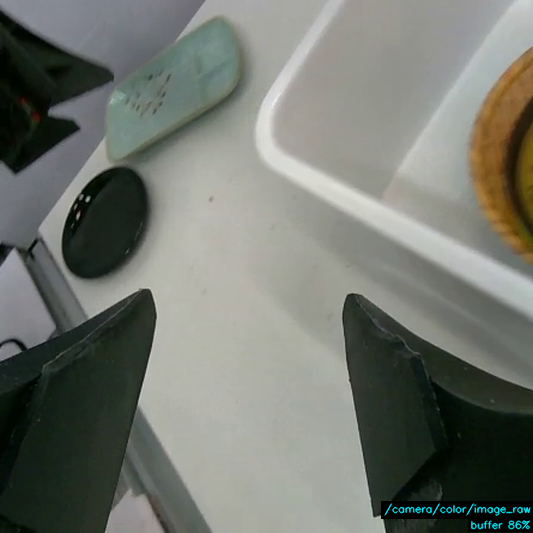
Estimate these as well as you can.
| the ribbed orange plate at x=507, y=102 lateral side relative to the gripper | Right |
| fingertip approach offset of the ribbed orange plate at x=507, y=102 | 179 millimetres |
